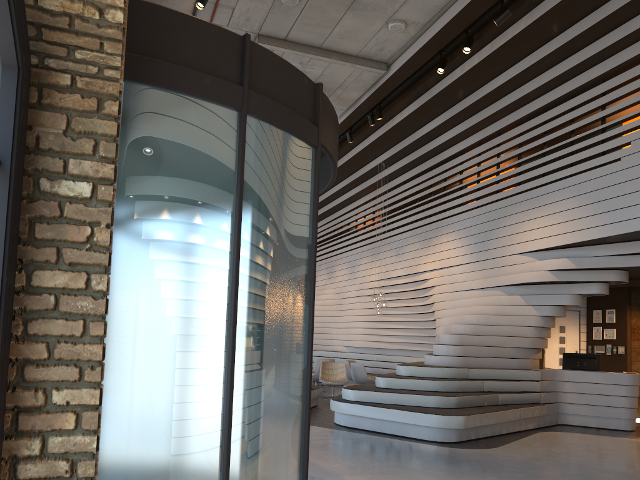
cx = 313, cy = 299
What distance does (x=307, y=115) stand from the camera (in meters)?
3.15

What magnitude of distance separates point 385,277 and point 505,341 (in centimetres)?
535

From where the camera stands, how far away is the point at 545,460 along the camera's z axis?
627 centimetres

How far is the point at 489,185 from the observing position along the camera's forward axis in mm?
10576

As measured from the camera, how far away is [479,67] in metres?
8.94

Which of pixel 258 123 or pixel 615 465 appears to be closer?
pixel 258 123

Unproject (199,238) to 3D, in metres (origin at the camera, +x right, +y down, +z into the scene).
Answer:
(-0.53, -0.28, 2.56)

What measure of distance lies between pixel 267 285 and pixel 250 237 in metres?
0.26

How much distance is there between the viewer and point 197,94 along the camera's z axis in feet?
8.40

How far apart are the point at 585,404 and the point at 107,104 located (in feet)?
30.0

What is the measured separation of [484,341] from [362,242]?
7.06 meters

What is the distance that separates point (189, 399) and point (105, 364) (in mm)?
401

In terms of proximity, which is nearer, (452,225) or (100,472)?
(100,472)

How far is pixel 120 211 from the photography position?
2.40 metres

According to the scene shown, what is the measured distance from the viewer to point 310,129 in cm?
312

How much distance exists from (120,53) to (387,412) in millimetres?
6255

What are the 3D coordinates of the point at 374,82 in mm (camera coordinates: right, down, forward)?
(1120, -3985, 10099)

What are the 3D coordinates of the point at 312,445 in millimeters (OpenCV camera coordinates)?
(-17, 1747, 6581)

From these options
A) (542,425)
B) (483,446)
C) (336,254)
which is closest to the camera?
(483,446)

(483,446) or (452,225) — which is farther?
(452,225)

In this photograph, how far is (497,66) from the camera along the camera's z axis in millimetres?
8892

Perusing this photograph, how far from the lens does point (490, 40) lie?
27.8ft

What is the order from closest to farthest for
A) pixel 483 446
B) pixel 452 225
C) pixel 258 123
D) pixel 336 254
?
pixel 258 123, pixel 483 446, pixel 452 225, pixel 336 254
